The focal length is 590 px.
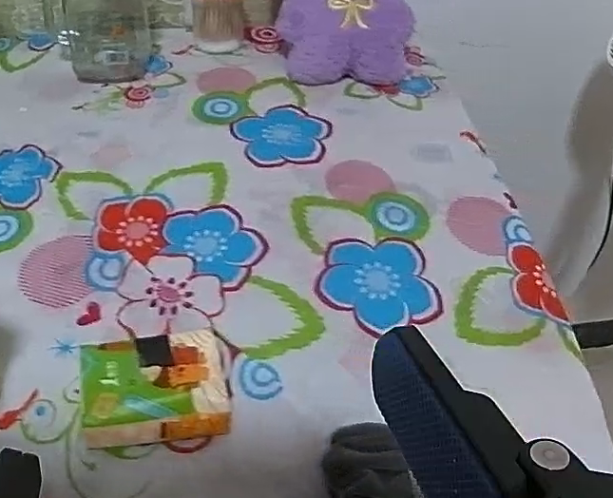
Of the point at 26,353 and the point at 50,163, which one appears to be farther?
the point at 50,163

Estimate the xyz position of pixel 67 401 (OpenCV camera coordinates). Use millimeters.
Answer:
(-122, 84, 285)

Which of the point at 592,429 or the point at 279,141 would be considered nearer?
the point at 592,429

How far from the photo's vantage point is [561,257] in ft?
3.266

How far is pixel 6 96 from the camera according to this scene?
1.668 feet

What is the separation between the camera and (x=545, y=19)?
68.9cm

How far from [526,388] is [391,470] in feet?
0.377

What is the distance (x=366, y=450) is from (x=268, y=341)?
9.8 cm

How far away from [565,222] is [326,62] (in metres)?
0.608

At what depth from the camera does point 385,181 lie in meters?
0.447

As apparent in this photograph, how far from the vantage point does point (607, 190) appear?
0.708m

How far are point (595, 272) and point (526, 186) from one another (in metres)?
0.341

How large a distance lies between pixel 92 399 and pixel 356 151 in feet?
0.969

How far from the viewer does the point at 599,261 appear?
1055 millimetres

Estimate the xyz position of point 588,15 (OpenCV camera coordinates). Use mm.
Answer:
(404, -291, 690)

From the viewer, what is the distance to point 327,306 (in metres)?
0.353

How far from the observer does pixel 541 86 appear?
757 millimetres

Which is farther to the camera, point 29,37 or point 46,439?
point 29,37

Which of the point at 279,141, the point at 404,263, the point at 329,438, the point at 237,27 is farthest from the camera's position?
the point at 237,27

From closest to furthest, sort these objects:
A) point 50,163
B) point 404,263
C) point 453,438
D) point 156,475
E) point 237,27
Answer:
1. point 453,438
2. point 156,475
3. point 404,263
4. point 50,163
5. point 237,27

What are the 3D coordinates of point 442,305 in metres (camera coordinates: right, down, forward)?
(0.086, 0.036, 0.360)

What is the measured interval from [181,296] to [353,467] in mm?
155

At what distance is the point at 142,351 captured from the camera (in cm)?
28.8
